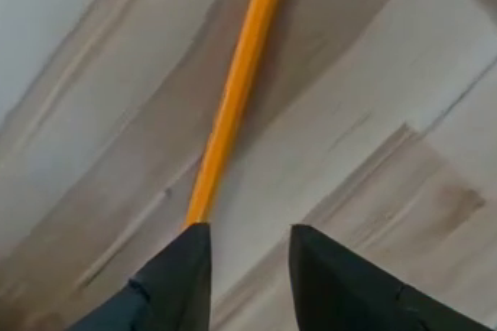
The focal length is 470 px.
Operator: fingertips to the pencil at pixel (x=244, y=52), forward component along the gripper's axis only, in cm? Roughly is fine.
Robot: around 5 centimetres
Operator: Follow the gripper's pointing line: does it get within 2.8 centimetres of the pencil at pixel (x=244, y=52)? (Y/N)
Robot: N
